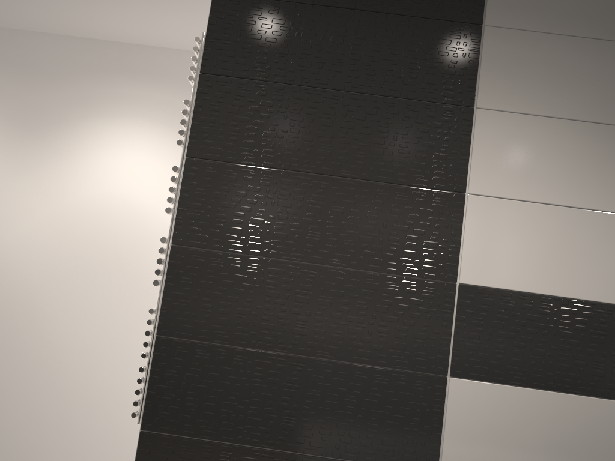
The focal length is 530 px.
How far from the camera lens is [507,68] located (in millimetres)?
1710

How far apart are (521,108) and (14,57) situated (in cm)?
272

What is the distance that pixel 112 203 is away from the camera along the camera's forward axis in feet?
9.46

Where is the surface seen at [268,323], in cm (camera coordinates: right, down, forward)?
(-12, 34, 162)

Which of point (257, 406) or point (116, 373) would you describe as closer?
point (257, 406)

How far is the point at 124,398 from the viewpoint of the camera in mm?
2754

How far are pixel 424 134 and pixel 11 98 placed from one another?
2.42 metres

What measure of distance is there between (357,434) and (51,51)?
264cm

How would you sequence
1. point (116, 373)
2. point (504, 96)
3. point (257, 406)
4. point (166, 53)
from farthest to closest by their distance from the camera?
point (166, 53) → point (116, 373) → point (504, 96) → point (257, 406)

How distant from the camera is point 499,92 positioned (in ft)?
5.58

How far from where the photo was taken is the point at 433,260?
164 cm

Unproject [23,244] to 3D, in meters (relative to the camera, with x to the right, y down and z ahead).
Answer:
(-1.53, 0.17, 2.86)

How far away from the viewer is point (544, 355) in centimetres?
160

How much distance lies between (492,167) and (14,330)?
253 centimetres

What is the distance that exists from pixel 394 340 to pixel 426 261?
0.85 ft

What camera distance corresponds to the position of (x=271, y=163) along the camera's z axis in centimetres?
168

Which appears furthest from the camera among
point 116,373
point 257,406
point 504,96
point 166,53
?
point 166,53

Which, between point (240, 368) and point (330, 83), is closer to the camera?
point (240, 368)

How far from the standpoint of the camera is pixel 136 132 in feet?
9.61

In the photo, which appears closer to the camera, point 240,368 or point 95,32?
point 240,368

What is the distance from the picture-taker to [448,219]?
1653mm

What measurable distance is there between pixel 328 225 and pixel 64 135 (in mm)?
1953

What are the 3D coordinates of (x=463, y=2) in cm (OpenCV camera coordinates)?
(51, -69, 174)
